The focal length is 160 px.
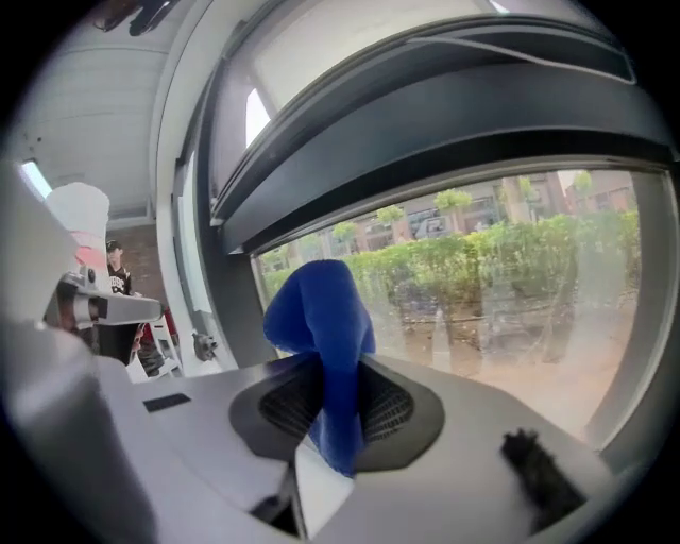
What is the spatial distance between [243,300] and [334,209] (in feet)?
1.093

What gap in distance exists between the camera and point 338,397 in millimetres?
82

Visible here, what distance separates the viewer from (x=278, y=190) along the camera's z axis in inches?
6.72

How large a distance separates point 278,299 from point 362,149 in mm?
133

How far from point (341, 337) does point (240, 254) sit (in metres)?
0.384

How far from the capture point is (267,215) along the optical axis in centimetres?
19.2

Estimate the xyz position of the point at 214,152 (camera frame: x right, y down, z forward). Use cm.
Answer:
(-31.4, -29.6, 27.6)

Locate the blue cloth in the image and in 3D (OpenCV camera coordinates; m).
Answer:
[324, 316], at (-0.010, 0.027, 0.095)

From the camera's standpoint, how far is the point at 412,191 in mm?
155

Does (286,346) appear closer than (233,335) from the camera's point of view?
Yes

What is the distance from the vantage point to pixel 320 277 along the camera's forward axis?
10.4 centimetres

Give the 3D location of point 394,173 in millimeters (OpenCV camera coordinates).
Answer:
(43, -81, 116)

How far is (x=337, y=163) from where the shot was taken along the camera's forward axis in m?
0.123

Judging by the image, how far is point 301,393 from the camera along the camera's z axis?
0.232ft

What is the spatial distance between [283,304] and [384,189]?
0.138m

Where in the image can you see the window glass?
(517,279)

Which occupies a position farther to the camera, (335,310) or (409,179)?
(409,179)

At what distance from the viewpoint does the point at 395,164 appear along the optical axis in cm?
10.2
